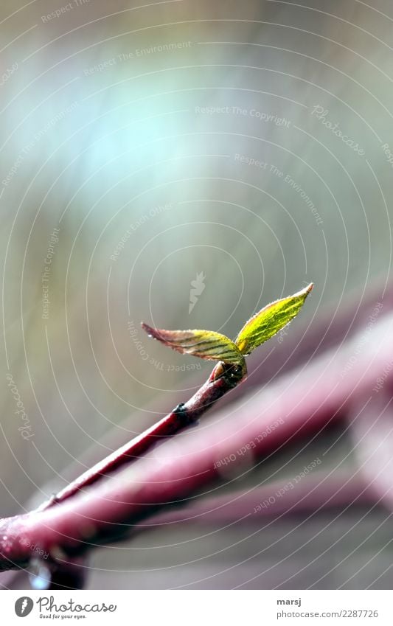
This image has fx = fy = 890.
What's the camera depth reading for the green leaf at 199,343? Use cm. -> 12.6
If you measured straight from the green leaf at 199,343 to the spot at 122,481 with a ruler, what would you get? Use cm. -> 3.2
Estimate depth: the reddish brown twig at 156,431. Use cm. -> 13.6
Please estimate how far the spot at 279,436 lies from the reddish brown twig at 156,431. Use cm. -> 2.4
what is distance of the spot at 122,481 to the camera
Use cm. -> 14.4
The spot at 122,508 is how far from the camera? Use cm. -> 14.0
Find the depth of the spot at 3,525. Use cm. -> 13.9
